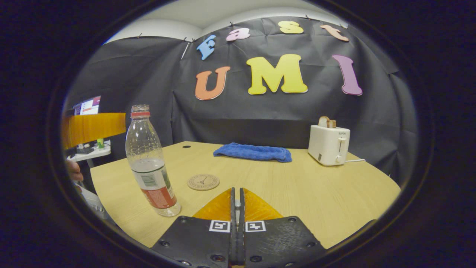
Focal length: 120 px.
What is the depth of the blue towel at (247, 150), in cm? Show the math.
Physical span ≈ 36.0 cm
Edge pixels: (218, 148), (291, 155)
Span in the image = sqrt((291 - 218)^2 + (155 - 148)^2) = 73 px
Distance = focal length * physical span / span in the image = 120 * 36.0 / 73 = 59.2 cm
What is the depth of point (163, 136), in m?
0.91
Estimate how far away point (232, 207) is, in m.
0.09
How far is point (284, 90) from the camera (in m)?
0.60
